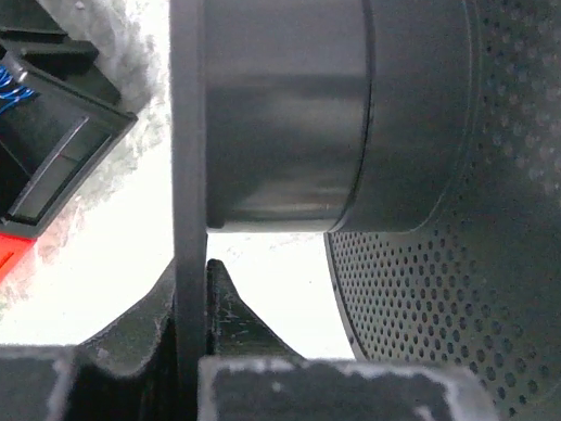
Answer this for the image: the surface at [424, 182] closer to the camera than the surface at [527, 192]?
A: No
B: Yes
A
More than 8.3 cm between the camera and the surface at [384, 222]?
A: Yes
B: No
A
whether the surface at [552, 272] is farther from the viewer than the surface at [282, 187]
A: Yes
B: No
B
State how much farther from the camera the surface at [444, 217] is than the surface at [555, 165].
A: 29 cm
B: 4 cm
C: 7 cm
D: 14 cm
B
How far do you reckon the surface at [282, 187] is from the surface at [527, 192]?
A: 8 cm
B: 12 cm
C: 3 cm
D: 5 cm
D
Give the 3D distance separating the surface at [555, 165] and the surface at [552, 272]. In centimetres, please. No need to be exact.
2 cm
